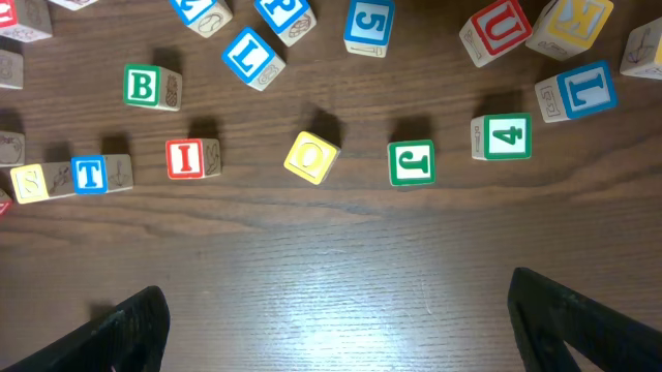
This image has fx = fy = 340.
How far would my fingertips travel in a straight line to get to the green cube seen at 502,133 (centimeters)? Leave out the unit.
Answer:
18.5
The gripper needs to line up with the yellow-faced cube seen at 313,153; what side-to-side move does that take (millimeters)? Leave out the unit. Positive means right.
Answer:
-11
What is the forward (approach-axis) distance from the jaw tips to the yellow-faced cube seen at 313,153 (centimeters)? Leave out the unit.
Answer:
15.5
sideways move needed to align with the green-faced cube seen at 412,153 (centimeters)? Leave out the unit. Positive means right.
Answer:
5.7
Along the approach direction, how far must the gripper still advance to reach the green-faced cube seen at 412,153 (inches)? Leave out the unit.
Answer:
5.8
